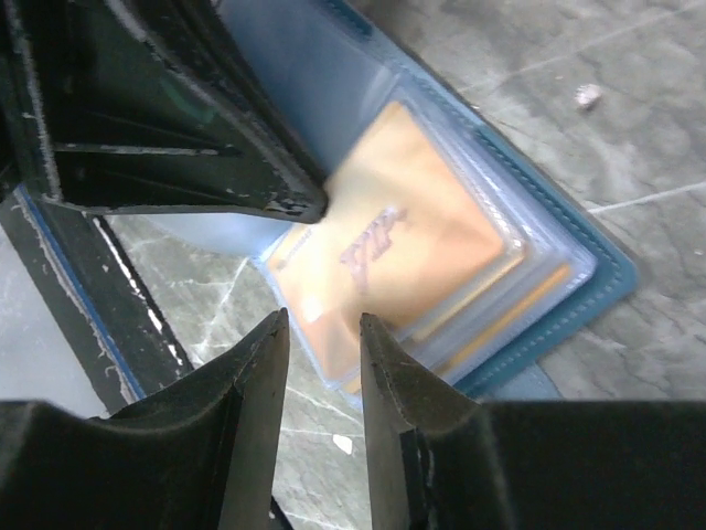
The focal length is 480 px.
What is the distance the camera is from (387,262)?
151 millimetres

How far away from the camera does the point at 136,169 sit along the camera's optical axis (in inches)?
5.78

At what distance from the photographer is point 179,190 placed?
0.15 metres

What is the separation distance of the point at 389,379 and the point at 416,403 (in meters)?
0.01

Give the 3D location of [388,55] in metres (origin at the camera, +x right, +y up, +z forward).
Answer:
(0.010, 0.061, 0.139)

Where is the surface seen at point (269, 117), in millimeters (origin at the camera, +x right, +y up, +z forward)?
(-25, 43, 140)

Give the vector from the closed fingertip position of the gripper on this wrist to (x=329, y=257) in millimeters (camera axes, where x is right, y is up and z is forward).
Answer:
(1, 20, 16)

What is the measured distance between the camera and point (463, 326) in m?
0.14

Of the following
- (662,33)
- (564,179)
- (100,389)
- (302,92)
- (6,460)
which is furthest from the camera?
(100,389)

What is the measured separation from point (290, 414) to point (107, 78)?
0.16m

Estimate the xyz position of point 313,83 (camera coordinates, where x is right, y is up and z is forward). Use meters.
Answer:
(-0.013, 0.060, 0.158)

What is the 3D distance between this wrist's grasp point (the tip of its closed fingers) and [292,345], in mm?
62

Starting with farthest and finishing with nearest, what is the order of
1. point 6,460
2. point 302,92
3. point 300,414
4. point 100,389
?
point 100,389
point 300,414
point 302,92
point 6,460

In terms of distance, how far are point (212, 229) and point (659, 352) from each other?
0.534 ft

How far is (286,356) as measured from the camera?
142mm

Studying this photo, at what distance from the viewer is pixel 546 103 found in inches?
4.89

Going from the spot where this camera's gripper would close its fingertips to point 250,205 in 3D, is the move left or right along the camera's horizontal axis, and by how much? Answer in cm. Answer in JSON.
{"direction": "left", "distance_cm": 2.4}

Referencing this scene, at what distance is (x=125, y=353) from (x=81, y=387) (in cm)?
8.4

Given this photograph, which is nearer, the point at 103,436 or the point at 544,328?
the point at 103,436

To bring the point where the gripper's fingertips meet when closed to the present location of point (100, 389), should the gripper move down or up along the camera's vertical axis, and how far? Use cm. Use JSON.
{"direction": "down", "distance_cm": 6.8}

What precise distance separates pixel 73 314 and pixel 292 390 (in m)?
0.19

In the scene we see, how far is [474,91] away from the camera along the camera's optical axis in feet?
0.44

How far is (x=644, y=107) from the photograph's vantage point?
11.3 centimetres

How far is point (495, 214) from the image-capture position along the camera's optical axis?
13.1cm

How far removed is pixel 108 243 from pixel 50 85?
0.18 meters

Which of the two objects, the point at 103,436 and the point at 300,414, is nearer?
the point at 103,436
